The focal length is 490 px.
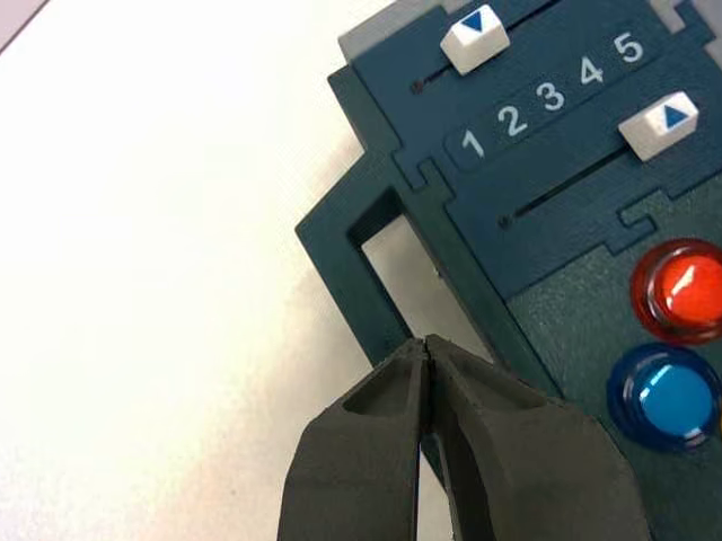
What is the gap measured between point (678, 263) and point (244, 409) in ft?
0.67

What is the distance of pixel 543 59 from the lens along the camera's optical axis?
0.535 ft

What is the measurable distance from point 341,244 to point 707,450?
13.2 cm

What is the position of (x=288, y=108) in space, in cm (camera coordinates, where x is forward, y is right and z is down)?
(26.3, -3.8, -8.6)

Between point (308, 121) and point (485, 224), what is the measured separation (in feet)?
0.45

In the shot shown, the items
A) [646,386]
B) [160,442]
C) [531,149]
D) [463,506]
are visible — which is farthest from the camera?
[160,442]

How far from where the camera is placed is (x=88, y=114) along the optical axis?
0.28 metres

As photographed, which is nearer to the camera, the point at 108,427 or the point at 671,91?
the point at 671,91

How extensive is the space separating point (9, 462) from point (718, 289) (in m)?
0.34

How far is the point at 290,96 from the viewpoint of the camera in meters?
0.26

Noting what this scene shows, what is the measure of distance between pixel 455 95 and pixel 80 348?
0.23 m

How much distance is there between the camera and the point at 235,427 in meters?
0.25

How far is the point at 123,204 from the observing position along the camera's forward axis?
27.2cm

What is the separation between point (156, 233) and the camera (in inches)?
10.51

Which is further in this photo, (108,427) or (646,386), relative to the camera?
(108,427)

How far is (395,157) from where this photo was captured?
16.8 cm

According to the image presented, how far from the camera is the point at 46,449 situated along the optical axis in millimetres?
268

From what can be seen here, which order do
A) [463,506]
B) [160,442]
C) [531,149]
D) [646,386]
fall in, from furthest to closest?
[160,442], [531,149], [646,386], [463,506]

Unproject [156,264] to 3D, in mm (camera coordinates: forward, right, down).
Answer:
(265, -107, -3)

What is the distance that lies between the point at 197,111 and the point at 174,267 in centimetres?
8.6

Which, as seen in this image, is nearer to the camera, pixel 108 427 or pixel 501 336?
pixel 501 336

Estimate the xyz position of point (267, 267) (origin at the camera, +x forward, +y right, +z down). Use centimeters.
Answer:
(25.6, -4.7, -0.1)

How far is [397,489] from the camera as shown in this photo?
6.9cm
